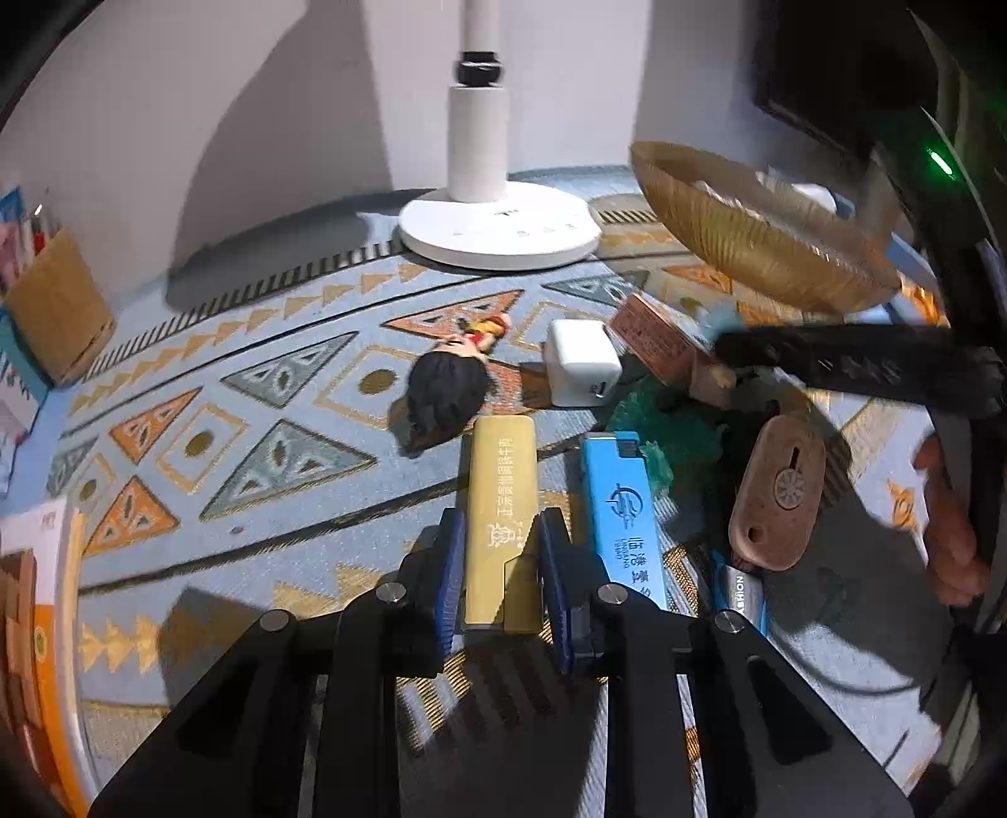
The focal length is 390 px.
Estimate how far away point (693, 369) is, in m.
0.126
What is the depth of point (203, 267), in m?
0.256
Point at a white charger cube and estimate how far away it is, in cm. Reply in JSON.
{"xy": [582, 362], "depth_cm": 14.8}
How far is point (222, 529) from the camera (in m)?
0.124
